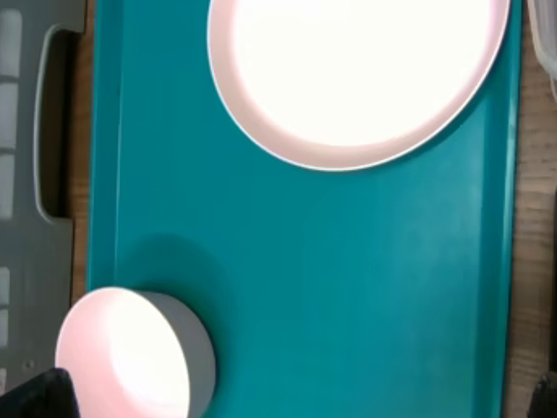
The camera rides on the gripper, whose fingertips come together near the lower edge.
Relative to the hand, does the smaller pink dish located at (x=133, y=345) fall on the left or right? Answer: Left.
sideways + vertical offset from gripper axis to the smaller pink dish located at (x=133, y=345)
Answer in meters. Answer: Left: 0.124 meters / down: 0.184 meters.
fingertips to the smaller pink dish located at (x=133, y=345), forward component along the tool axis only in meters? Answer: 0.238 meters.
